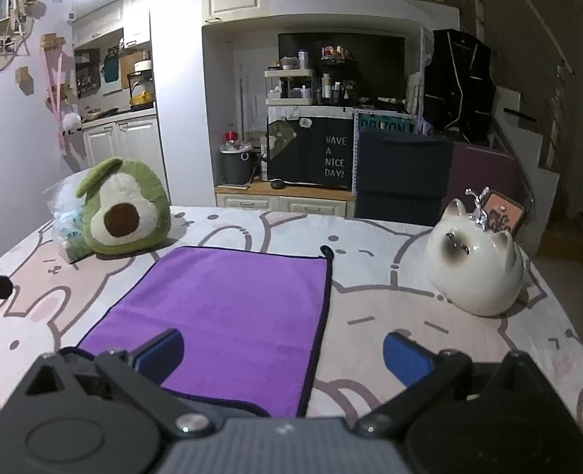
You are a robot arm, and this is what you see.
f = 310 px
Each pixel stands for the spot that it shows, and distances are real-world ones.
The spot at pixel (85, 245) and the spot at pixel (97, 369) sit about 0.57m from each other.
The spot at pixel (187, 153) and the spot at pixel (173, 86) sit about 0.55m from each other.
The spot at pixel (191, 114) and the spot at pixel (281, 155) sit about 0.75m from each other.
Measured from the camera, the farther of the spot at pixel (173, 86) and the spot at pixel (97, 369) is the spot at pixel (173, 86).
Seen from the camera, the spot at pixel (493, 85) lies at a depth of 1.48m.
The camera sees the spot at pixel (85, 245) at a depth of 0.52m.
